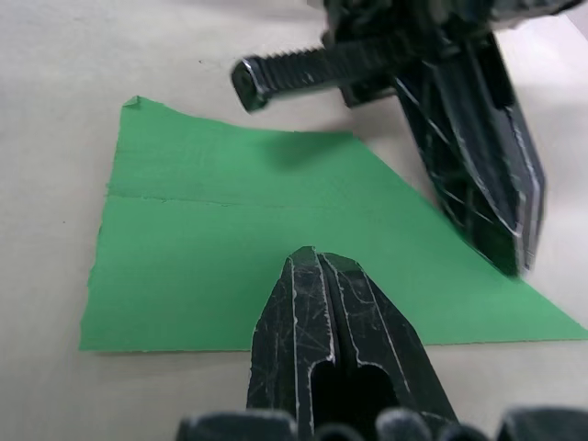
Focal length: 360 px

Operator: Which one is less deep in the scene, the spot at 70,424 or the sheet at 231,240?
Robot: Should be the spot at 70,424.
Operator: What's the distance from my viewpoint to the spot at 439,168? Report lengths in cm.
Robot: Roughly 11.2 centimeters.
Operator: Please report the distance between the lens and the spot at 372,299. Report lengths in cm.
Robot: Its depth is about 7.0 centimeters.
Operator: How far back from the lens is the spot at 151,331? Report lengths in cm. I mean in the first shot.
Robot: 9.0 centimeters from the camera.
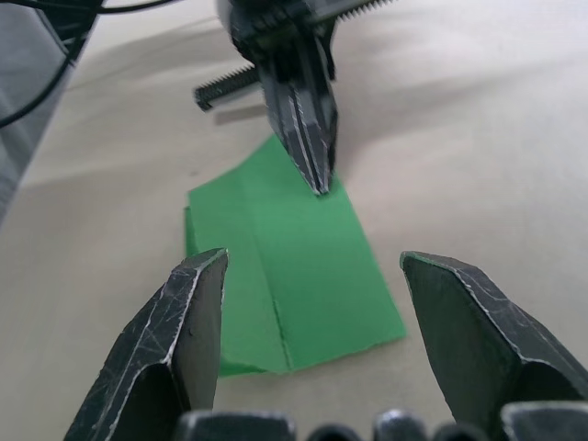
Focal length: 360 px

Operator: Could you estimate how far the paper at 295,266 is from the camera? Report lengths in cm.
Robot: Close to 14.1 centimeters.
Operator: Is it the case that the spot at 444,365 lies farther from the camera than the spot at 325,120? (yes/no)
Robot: no
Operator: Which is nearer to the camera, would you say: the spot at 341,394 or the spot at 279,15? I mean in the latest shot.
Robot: I'd say the spot at 341,394.
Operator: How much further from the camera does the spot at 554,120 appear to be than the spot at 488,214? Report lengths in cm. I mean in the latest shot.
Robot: Roughly 2.4 centimeters.
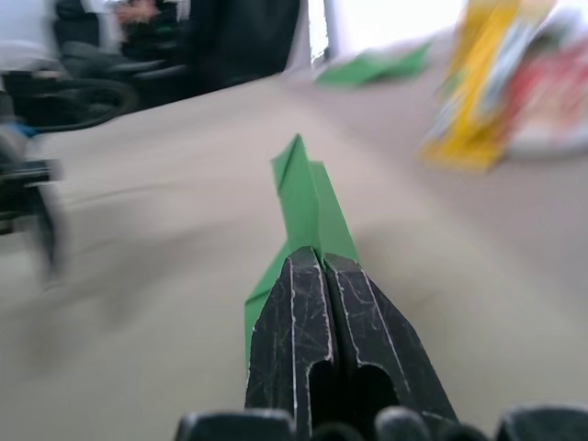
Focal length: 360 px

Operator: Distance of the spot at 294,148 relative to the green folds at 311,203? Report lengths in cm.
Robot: Around 5.2 centimeters, point to point.
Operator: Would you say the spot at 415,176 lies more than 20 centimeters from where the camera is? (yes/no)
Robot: yes
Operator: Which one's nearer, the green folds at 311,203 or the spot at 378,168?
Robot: Should be the green folds at 311,203.
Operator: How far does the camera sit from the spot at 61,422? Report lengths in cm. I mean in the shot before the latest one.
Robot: 12.0 centimeters from the camera.
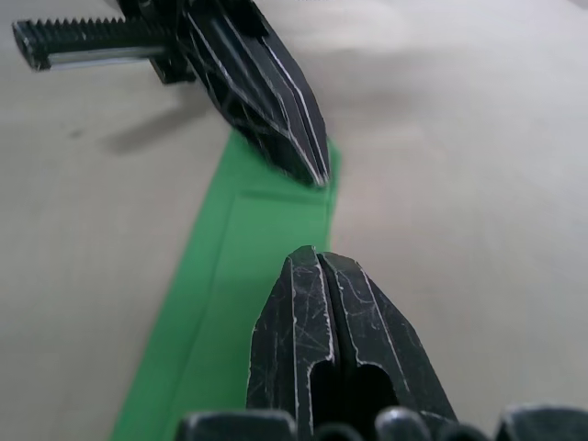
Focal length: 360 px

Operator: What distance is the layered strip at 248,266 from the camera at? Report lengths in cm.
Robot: I'd say 10.3 centimeters.
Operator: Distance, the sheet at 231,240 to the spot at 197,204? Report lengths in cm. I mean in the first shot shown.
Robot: Somewhere around 1.5 centimeters.
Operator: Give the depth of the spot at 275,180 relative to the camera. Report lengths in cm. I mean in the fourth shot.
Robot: The spot at 275,180 sits about 12.7 centimeters away.
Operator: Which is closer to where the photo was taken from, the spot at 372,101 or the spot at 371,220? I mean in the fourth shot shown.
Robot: The spot at 371,220, it seems.
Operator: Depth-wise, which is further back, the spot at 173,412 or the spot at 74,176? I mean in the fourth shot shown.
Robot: The farther one is the spot at 74,176.
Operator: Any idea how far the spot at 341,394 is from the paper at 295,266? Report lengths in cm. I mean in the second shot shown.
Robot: Around 4.9 centimeters, point to point.
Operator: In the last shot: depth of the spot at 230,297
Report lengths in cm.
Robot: The camera is 9.6 centimeters from the spot at 230,297.
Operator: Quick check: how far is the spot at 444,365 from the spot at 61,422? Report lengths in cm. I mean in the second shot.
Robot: It's about 12.4 centimeters.
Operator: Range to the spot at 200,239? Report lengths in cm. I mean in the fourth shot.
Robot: Its depth is about 11.1 centimeters.
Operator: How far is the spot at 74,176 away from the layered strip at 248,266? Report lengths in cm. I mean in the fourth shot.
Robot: They're about 7.5 centimeters apart.
